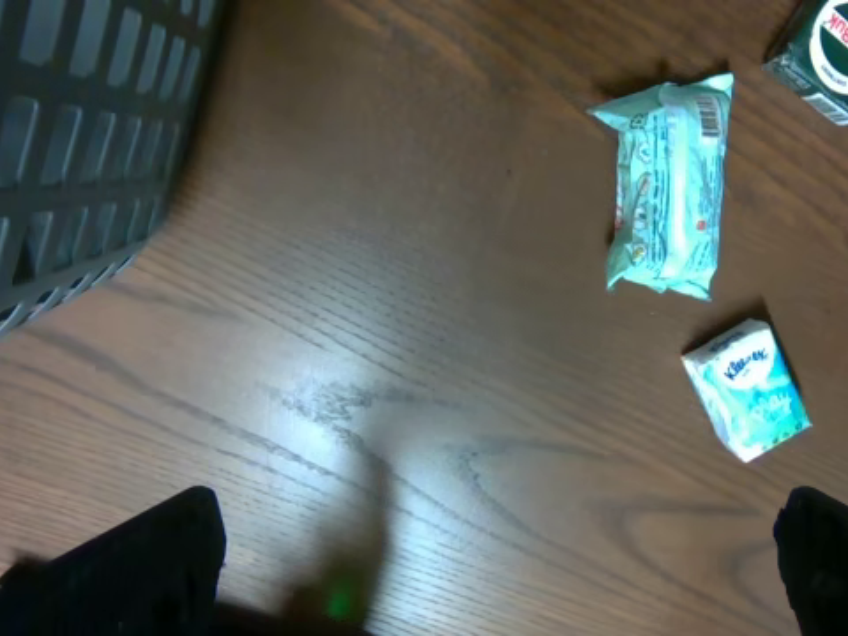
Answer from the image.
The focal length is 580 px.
Homework: given the wrist camera view, must the robot's hand move up or down to point directly at the grey basket at (64, 78)?
Answer: up
In the direction the gripper is pointing, how far off is the teal packet at (670, 121)? In cm, please. A rough figure will do. Digits only.
Answer: 24
Is the gripper to the left of the grey basket at (64, 78) in the image? Reply YES or NO.
Answer: NO
Vertical offset of the teal packet at (670, 121) w.r.t. gripper axis, end-effector frame. In cm, please. A rough figure will do.
Answer: 3 up
Could you tell me how far to the left or right the teal packet at (670, 121) is from the fingers? In cm, please. A rough figure will do.
Answer: 9 right
how much further forward from fingertips to the grey basket at (64, 78)
In cm, please. A rough figure will do. Digits only.
Answer: 11
